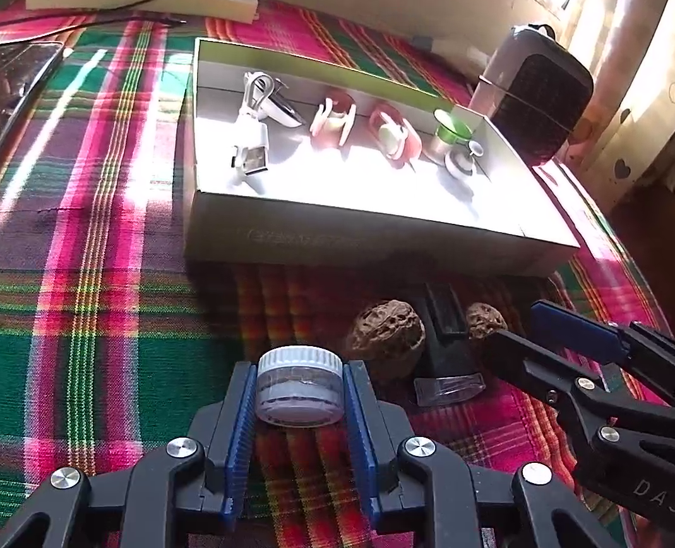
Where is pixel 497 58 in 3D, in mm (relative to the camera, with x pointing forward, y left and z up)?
(304, -156, 200)

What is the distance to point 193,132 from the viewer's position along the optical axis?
5.54 inches

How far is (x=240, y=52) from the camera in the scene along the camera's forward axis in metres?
0.21

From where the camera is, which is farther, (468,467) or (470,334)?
(470,334)

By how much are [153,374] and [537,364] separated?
141 mm

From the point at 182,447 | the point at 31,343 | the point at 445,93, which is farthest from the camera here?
the point at 445,93

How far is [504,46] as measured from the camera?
29.5cm

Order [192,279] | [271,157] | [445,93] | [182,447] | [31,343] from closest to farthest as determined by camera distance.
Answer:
1. [182,447]
2. [31,343]
3. [192,279]
4. [271,157]
5. [445,93]

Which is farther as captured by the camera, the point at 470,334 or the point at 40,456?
the point at 470,334

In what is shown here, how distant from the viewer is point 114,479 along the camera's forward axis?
0.07 m

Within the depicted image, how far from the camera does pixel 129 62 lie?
0.22 meters

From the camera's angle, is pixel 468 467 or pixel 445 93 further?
pixel 445 93

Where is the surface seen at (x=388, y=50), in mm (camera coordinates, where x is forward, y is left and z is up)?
(470, -77, 307)

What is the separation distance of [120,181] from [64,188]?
2.7 cm

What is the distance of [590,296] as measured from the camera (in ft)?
0.90

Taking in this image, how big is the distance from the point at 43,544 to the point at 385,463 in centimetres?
7.3

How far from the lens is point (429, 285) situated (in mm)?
164

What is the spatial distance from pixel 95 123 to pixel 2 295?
4.49 inches

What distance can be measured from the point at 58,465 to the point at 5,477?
0.77 inches

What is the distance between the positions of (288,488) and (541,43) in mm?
382

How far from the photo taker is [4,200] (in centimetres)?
12.1

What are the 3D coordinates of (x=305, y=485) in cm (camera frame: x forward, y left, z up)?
(11.3, 0.9, -6.9)

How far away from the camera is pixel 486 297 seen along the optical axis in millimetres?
207
